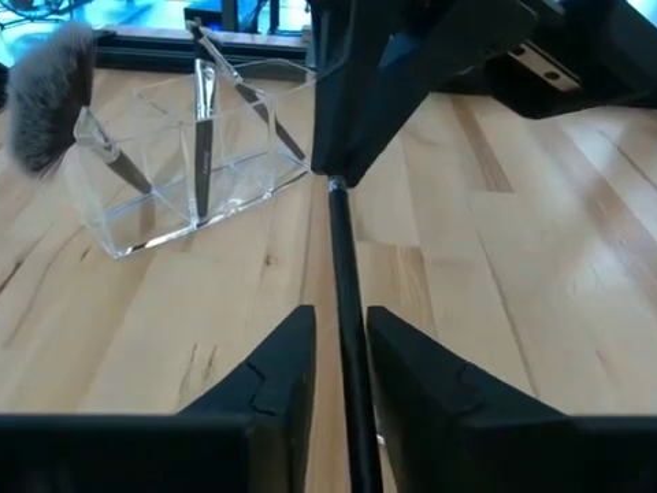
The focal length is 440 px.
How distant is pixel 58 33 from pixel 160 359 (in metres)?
0.159

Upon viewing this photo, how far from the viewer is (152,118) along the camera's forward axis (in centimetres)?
43.2

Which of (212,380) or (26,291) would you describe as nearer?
(212,380)

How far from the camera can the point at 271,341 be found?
0.274 ft

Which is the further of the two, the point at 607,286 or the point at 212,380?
the point at 607,286

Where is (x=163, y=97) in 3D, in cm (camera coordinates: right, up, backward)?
(-17.9, 16.1, -47.0)

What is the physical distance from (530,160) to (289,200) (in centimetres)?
23.3

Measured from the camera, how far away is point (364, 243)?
0.306m

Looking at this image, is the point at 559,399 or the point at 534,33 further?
the point at 559,399

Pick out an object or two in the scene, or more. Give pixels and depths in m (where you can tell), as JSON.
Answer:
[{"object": "fan brush", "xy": [47, 95], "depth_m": 0.179}, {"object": "clear holder", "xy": [190, 173]}]

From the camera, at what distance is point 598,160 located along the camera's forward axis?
430mm

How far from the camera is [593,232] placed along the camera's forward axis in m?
0.338

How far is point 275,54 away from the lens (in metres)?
0.563

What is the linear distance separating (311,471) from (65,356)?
0.449 ft

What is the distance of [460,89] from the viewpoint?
533mm

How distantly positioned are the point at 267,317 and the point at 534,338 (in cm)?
15.0

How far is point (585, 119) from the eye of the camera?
1.657 feet

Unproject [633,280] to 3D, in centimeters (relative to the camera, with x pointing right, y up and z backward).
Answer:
(19.9, -2.2, -30.0)
